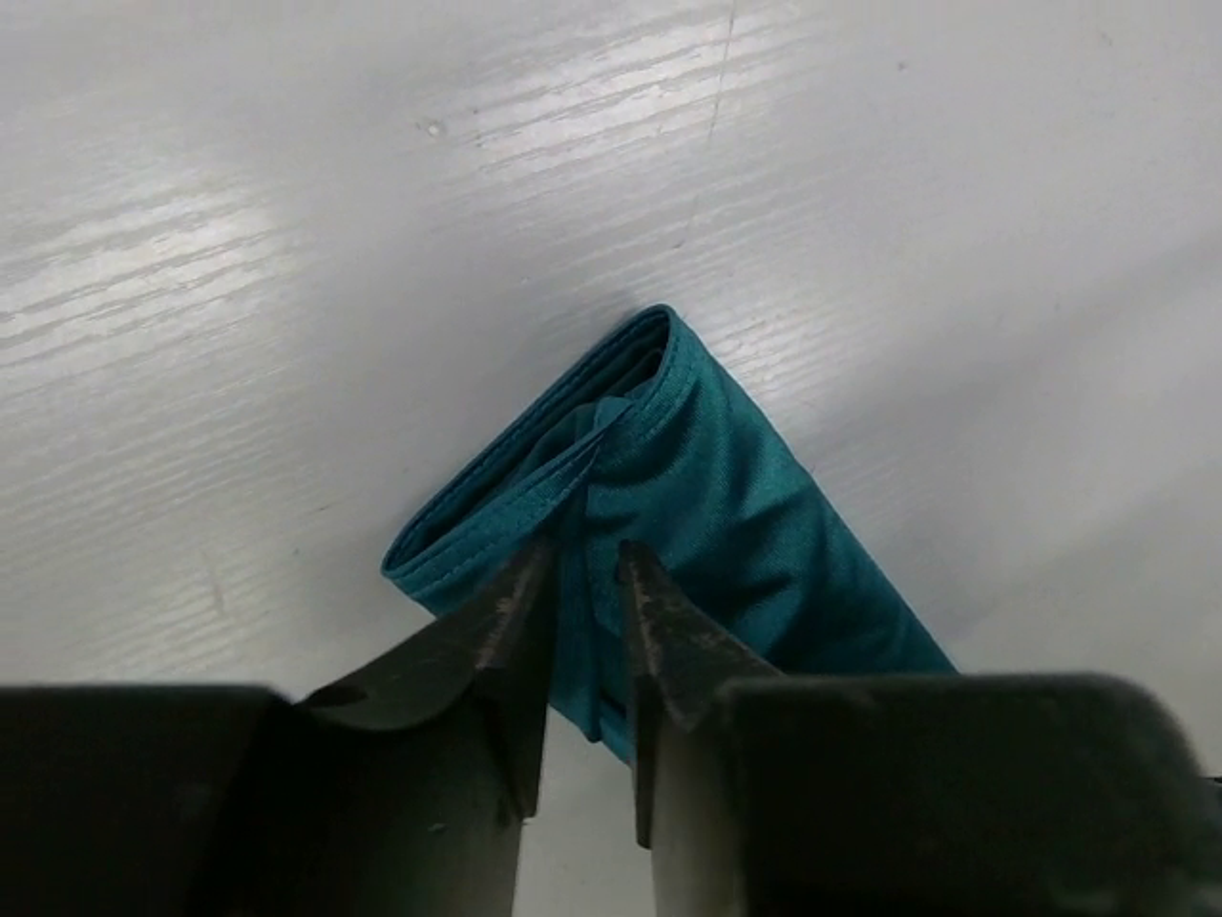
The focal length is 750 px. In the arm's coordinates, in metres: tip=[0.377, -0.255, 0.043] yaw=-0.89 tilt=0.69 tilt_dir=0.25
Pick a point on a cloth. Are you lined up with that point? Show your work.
Cloth: at (646, 447)
Spot straight below the gripper: (569, 528)
Offset right in the image ≈ 0.017 m
Offset up in the image ≈ 0.017 m
Image right, in the arm's axes = (cos(yaw), sin(yaw)) = (cos(-0.89), sin(-0.89)) = (0.629, -0.777)
Image up, in the arm's axes = (-sin(yaw), cos(yaw)) = (0.777, 0.629)
Move = offset right × image right + offset up × image up = 0.017 × (0.629, -0.777) + 0.017 × (0.777, 0.629) = (0.024, -0.003) m
Target = tip + move = (0.377, -0.255) + (0.024, -0.003) = (0.401, -0.258) m
Distance to move = √(0.024² + (-0.003)²) = 0.024 m
Lined up (within 0.02 m)? 0.024 ≥ 0.02, so no
